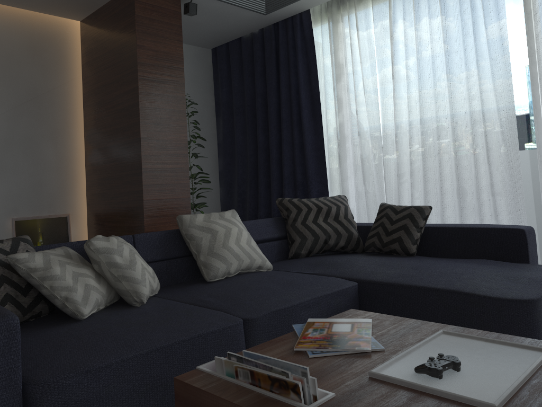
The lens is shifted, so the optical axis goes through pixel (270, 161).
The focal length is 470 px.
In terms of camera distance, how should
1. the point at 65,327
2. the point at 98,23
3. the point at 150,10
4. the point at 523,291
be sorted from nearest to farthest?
the point at 65,327, the point at 523,291, the point at 150,10, the point at 98,23

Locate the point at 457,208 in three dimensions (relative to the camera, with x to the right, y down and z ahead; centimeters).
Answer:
(146, 37, 367)

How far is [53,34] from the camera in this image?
14.7 feet

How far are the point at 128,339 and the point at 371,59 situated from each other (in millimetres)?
3293

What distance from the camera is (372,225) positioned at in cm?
332

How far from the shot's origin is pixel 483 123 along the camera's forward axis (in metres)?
3.48

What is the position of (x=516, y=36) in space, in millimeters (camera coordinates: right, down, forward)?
(1821, -928, 3462)

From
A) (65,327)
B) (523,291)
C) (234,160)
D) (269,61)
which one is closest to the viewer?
(65,327)

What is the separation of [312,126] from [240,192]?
4.08 feet

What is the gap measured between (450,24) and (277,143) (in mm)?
2045

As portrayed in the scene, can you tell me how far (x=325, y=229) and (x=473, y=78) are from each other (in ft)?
5.38

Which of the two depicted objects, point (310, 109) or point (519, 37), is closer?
point (519, 37)

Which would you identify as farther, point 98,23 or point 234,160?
point 234,160

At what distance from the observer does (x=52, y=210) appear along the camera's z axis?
14.2ft

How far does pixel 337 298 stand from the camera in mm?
2341

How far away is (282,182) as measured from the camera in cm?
495

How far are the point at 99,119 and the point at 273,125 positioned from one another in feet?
5.66

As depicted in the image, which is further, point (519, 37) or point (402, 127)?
point (402, 127)

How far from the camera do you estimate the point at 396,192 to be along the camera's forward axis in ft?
13.3

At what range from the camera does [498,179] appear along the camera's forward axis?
11.3ft

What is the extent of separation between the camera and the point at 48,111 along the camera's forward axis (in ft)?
14.4

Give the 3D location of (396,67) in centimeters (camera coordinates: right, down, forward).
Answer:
(107, -81, 399)

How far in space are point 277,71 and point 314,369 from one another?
13.2ft
